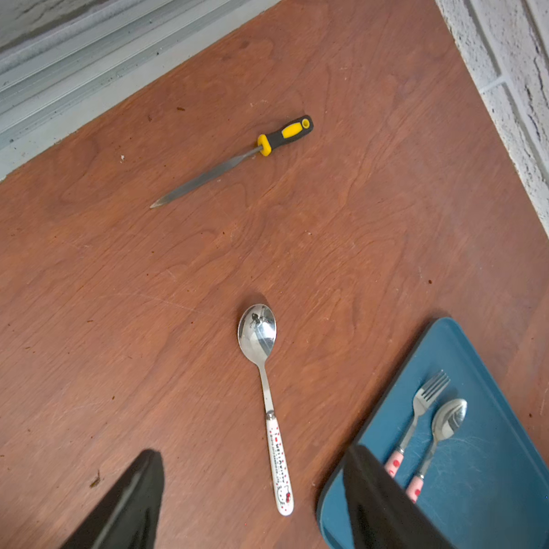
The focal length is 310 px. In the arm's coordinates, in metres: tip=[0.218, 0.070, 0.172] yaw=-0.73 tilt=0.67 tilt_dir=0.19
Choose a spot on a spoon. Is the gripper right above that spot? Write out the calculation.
Spoon: pixel (258, 319)
Going straight down, the gripper lands at: (166, 356)
Offset right in the picture ≈ 0.074 m
Offset up in the picture ≈ 0.027 m
Picture right, in the arm's axes = (cos(yaw), sin(yaw)) = (cos(-0.73), sin(-0.73)) = (0.745, -0.667)
Picture up, in the arm's axes = (-sin(yaw), cos(yaw)) = (0.667, 0.745)
Move = offset right × picture right + offset up × picture up = 0.074 × (0.745, -0.667) + 0.027 × (0.667, 0.745) = (0.073, -0.029) m
Goal = tip + move = (0.218, 0.070) + (0.073, -0.029) = (0.291, 0.041) m
Distance to move = √(0.073² + (-0.029)²) = 0.079 m
Lined up (within 0.02 m)? 0.079 ≥ 0.02, so no
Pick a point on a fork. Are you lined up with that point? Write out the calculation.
Fork: pixel (429, 391)
Going straight down, the gripper lands at: (166, 356)
Offset right in the picture ≈ 0.297 m
Offset up in the picture ≈ -0.060 m
Picture right, in the arm's axes = (cos(yaw), sin(yaw)) = (cos(-0.73), sin(-0.73)) = (0.745, -0.667)
Picture up, in the arm's axes = (-sin(yaw), cos(yaw)) = (0.667, 0.745)
Move = offset right × picture right + offset up × picture up = 0.297 × (0.745, -0.667) + (-0.060) × (0.667, 0.745) = (0.181, -0.243) m
Goal = tip + move = (0.218, 0.070) + (0.181, -0.243) = (0.399, -0.173) m
Distance to move = √(0.181² + (-0.243)²) = 0.303 m
Lined up (within 0.02 m)? 0.303 ≥ 0.02, so no
